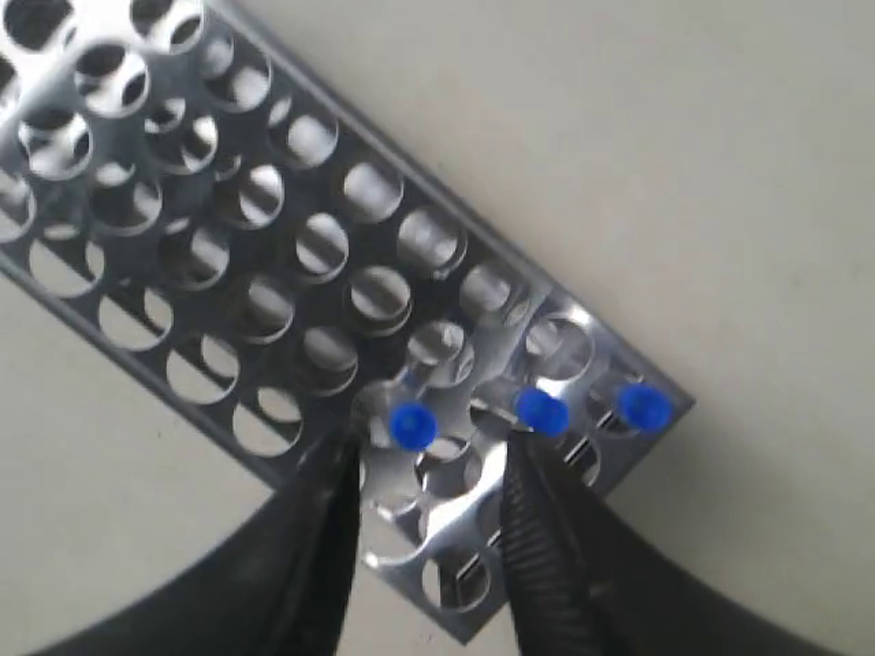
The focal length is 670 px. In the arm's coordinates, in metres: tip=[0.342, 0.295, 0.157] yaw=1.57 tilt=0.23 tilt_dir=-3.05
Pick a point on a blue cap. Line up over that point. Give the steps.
Blue cap: at (542, 413)
Where the gripper would land: (435, 367)
Offset right in the image ≈ 0.031 m
Offset up in the image ≈ -0.009 m
Image right, in the arm's axes = (cos(yaw), sin(yaw)) = (cos(1.57), sin(1.57)) = (0.001, 1.000)
Image up, in the arm's axes = (-sin(yaw), cos(yaw)) = (-1.000, 0.001)
Move = offset right × image right + offset up × image up = 0.031 × (0.001, 1.000) + (-0.009) × (-1.000, 0.001) = (0.009, 0.031) m
Goal = tip + move = (0.342, 0.295) + (0.009, 0.031) = (0.351, 0.326) m
Distance to move = √(0.009² + 0.031²) = 0.032 m
Already lined up (within 0.02 m)? 0.032 ≥ 0.02, so no
